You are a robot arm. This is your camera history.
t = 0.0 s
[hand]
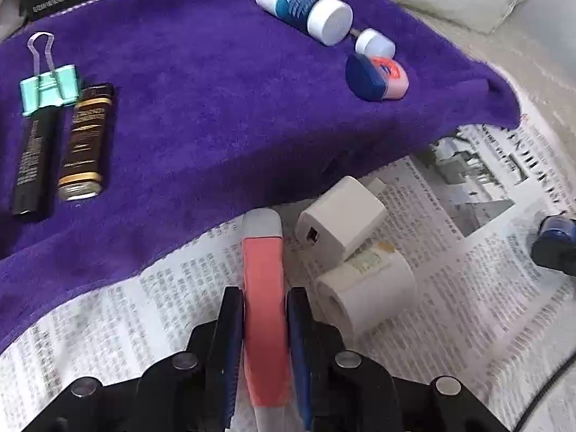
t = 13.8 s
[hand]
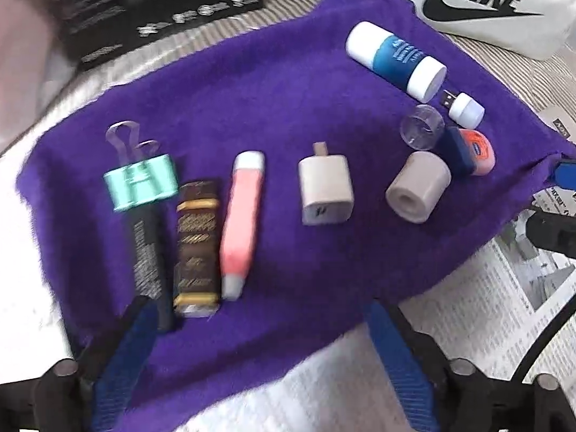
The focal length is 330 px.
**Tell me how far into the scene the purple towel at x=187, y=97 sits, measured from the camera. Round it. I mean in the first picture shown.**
I'd estimate 7 inches.

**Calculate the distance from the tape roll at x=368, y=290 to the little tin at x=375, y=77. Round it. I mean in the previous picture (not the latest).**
It's about 5 inches.

